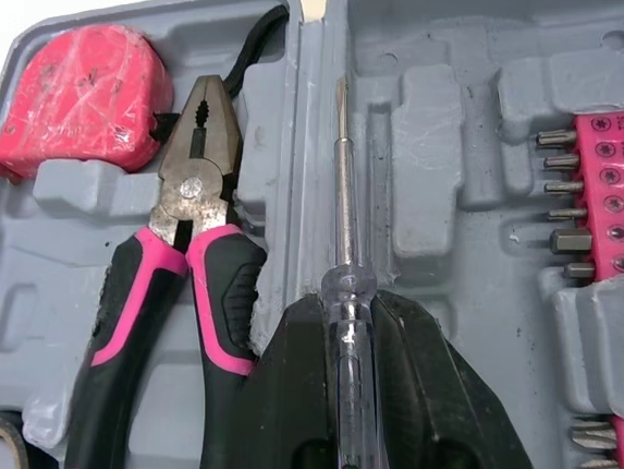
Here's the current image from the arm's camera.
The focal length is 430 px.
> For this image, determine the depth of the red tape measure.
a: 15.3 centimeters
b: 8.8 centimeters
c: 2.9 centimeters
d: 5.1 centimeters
a
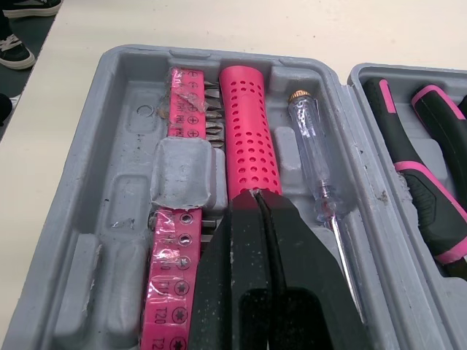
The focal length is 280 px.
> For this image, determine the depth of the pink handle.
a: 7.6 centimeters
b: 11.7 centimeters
b
